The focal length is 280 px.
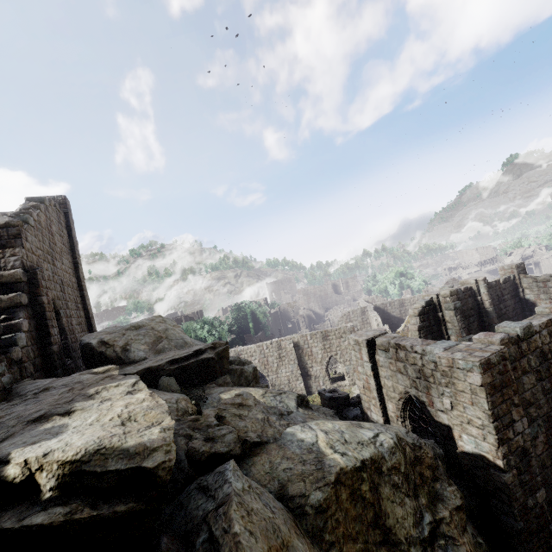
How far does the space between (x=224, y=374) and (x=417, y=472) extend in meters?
10.3

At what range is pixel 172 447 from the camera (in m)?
3.79

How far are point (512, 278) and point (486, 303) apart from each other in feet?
14.6

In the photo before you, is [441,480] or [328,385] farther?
[328,385]

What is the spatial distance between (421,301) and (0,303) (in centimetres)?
2242

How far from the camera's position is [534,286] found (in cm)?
2219

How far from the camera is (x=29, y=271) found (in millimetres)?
11141

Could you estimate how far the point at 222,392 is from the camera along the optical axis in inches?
423

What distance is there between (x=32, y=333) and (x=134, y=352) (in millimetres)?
3797

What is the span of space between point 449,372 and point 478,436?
1815 mm

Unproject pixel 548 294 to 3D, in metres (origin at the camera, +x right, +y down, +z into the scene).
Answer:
(21.15, 1.44, 21.45)

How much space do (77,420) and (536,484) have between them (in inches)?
453

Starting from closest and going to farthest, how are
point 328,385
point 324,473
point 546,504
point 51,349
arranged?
point 324,473 → point 546,504 → point 51,349 → point 328,385

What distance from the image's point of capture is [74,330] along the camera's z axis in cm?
1588

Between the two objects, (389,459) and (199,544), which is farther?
(389,459)

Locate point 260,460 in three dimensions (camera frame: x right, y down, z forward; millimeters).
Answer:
(-343, 3954, 5926)

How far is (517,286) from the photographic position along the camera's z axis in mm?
23016

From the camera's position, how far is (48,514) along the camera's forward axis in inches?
124

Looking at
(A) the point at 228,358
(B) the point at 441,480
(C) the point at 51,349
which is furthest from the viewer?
(A) the point at 228,358

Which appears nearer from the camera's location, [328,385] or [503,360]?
[503,360]

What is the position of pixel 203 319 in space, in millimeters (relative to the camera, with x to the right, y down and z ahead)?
(-10707, 6475, 41031)

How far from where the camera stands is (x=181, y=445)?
19.7ft

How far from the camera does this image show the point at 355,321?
37969 mm
